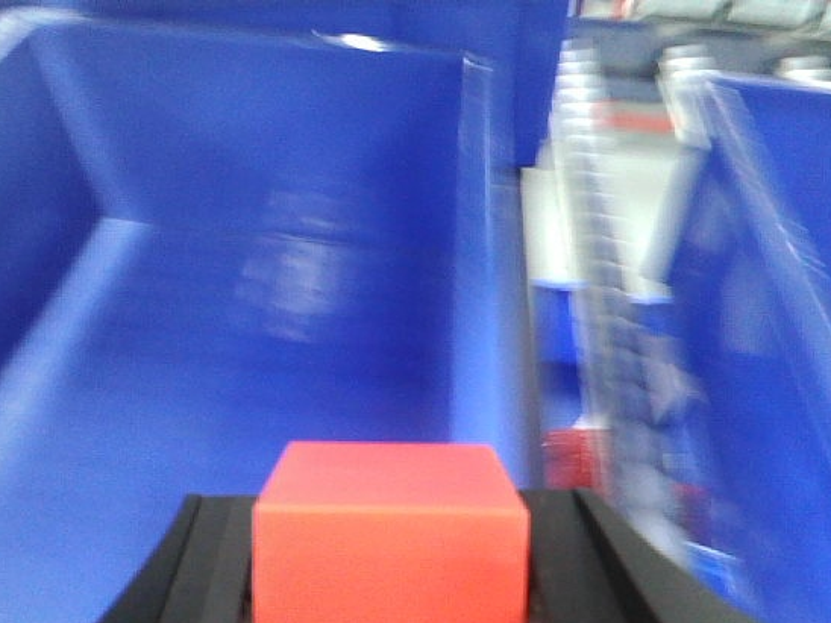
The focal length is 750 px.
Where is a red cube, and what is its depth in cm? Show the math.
Pixel: (391, 608)
Edge pixels: (252, 585), (526, 585)
Size in pixels = 526 - 252 = 274 px
Actual size ≈ 3.3 cm
Distance = focal length · actual size / size in pixels = 750 · 3.3 / 274 = 9.0 cm
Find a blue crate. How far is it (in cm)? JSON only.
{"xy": [203, 349], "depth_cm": 54.4}
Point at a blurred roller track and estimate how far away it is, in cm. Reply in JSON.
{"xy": [611, 349], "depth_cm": 57.7}
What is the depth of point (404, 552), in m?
0.09
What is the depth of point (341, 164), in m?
0.59
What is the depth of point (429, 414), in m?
0.51
